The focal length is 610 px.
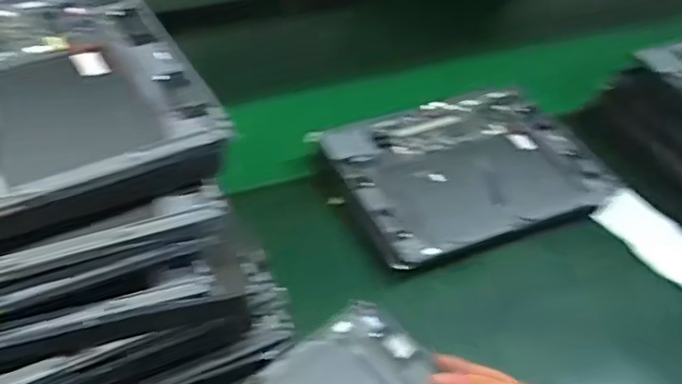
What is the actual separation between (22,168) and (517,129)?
0.522m

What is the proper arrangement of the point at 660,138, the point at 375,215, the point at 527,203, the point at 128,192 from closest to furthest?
the point at 128,192 → the point at 375,215 → the point at 527,203 → the point at 660,138

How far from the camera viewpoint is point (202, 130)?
328 mm

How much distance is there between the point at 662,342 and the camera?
0.564 meters

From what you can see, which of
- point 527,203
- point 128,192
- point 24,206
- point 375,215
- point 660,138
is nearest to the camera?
point 24,206

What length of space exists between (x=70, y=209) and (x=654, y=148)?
0.598 m

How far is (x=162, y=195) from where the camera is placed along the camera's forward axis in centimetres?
32.5

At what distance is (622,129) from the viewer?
0.721 metres

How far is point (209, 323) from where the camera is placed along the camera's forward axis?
1.178 ft

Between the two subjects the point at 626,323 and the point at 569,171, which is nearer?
the point at 626,323

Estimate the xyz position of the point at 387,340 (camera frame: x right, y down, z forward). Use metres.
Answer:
(0.034, 0.117, 0.480)

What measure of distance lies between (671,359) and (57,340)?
19.87 inches

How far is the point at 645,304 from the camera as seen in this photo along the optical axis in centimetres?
57.2

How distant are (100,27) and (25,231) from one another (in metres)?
0.152

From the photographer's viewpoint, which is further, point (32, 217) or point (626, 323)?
point (626, 323)

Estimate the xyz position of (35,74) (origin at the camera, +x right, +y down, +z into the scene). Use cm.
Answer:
(-17.6, -6.9, 32.9)

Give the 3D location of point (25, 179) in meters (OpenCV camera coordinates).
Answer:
(-0.159, -0.007, 0.284)

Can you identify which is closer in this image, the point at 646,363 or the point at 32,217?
the point at 32,217

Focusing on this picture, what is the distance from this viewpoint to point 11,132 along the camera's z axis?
29.8 cm

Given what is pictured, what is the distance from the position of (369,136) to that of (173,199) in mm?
325

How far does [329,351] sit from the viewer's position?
0.460 m

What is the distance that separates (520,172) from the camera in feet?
2.096

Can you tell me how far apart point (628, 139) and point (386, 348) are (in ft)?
1.307
